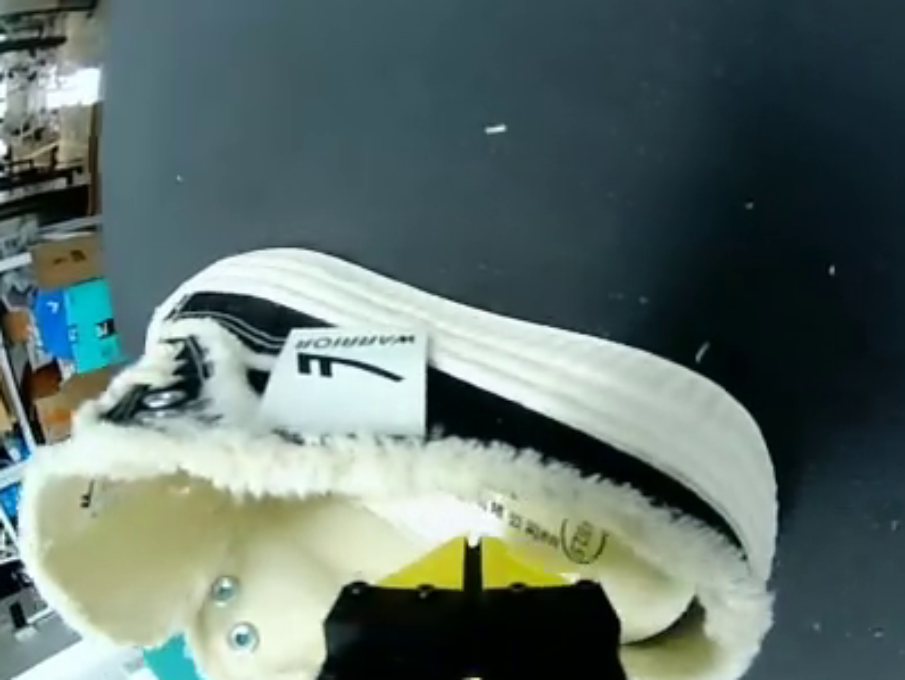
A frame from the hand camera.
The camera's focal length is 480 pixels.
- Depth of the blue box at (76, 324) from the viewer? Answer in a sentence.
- Measured from the camera, the blue box at (76, 324) is 104.9 centimetres away.
